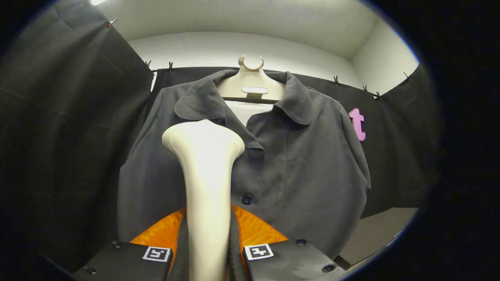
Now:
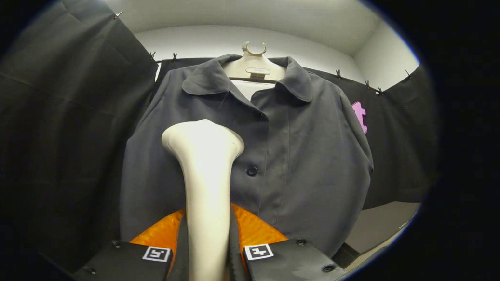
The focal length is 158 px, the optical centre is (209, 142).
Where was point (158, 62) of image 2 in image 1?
[154, 72]
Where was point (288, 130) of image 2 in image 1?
[285, 157]
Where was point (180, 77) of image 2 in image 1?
[172, 97]
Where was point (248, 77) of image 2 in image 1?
[244, 97]
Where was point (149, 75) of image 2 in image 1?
[144, 85]
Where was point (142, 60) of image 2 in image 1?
[137, 69]
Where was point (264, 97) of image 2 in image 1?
[261, 122]
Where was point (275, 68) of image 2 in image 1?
[273, 85]
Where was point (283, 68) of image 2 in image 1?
[281, 84]
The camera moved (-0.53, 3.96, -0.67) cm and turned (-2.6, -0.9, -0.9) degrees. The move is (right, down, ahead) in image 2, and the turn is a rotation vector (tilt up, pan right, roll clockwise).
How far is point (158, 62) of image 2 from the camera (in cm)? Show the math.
In image 1: (154, 72)
Lens distortion: too large to triangulate
Estimated depth: about 127.7 cm
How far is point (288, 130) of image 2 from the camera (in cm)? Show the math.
In image 1: (285, 157)
Lens distortion: too large to triangulate
Estimated depth: about 23.3 cm
